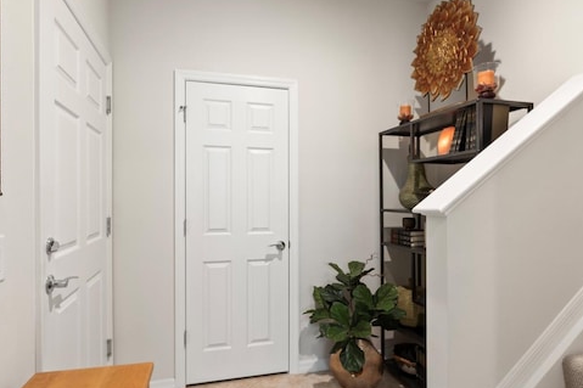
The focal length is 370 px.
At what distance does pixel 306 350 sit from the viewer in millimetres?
2717

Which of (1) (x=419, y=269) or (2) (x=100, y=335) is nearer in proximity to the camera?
(2) (x=100, y=335)

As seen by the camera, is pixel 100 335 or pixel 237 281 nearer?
pixel 100 335

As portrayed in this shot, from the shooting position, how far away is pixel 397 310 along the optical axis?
244 centimetres

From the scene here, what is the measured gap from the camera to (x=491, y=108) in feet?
6.54

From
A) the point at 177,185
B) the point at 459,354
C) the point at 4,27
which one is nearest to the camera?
the point at 4,27

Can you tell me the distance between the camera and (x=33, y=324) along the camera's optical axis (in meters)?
1.22

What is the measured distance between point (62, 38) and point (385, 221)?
2385 millimetres

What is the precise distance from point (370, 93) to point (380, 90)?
0.29 feet

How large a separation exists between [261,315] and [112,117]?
65.5 inches

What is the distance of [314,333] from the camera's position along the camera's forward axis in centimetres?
274

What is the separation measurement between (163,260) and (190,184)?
1.75 feet

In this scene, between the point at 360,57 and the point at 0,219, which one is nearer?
the point at 0,219

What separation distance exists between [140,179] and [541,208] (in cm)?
217

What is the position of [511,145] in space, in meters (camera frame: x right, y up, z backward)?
(0.87, 0.19, -1.49)

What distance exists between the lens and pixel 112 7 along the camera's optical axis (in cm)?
232

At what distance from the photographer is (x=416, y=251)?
241 centimetres

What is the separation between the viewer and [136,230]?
7.78 feet

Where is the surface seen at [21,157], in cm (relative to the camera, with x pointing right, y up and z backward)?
(-85, 12, -113)

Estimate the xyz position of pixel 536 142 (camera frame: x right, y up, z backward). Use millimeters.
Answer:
(991, 210, -1530)

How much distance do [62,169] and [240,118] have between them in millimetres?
1294

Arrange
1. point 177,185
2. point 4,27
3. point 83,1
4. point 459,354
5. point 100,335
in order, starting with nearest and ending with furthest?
1. point 4,27
2. point 459,354
3. point 83,1
4. point 100,335
5. point 177,185

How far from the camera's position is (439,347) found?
56.6 inches
